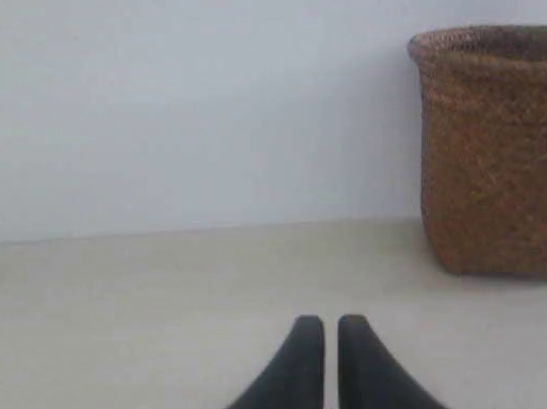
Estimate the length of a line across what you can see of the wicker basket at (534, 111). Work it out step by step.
Physical size ≈ 29.0 cm
Opposite edges: (537, 276), (542, 26)
Size in pixels = sqrt((542 - 537)^2 + (276 - 26)^2) = 250 px
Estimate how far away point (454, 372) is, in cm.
43.2
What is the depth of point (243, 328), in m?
0.49
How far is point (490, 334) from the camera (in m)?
0.48
